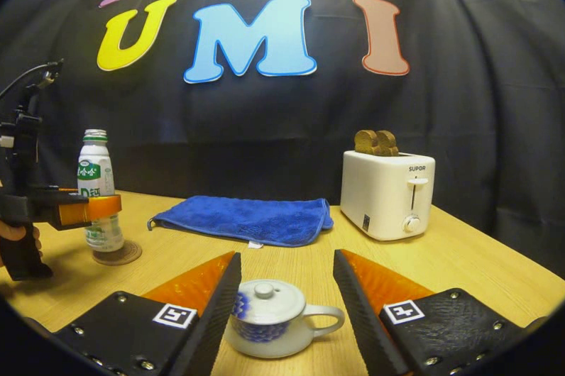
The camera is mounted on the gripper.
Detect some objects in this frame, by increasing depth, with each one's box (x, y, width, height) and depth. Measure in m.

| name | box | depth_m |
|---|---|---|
| brown round coaster | [92, 240, 50, 25] | 0.272 |
| white toaster | [340, 151, 95, 89] | 0.331 |
| blue towel | [148, 196, 185, 51] | 0.386 |

